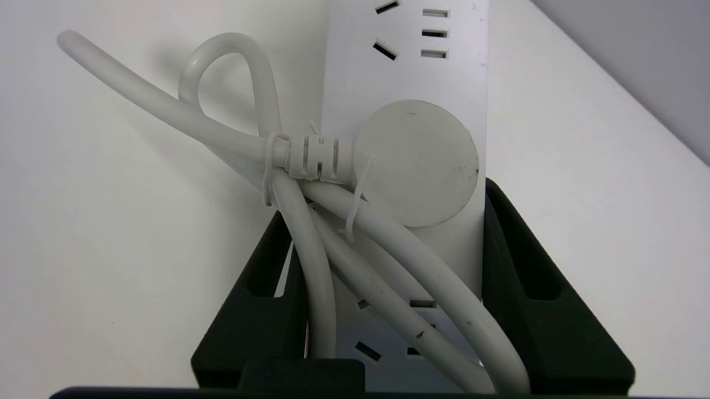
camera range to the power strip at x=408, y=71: 11.2 cm
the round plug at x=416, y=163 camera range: 9.6 cm
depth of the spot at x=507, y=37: 20.0 cm
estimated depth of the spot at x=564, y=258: 18.0 cm
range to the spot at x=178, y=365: 14.7 cm
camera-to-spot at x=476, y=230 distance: 10.5 cm
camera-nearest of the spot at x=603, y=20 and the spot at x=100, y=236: the spot at x=100, y=236
